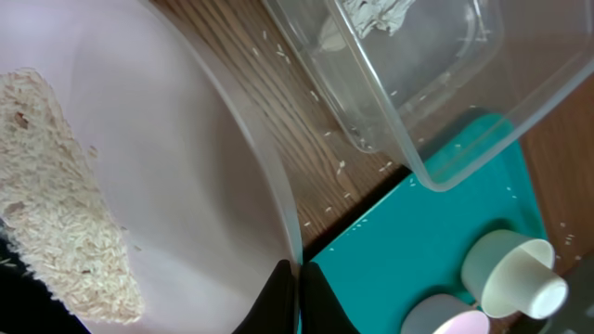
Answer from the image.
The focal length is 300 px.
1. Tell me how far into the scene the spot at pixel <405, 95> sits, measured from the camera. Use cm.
29.0 centimeters, roughly.
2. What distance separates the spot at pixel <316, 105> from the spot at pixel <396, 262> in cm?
About 22.1 centimeters, straight-line.
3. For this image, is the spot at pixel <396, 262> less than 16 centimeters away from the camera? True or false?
false
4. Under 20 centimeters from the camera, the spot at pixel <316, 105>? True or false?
false
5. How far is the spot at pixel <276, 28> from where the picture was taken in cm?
Maybe 23.3 centimeters.
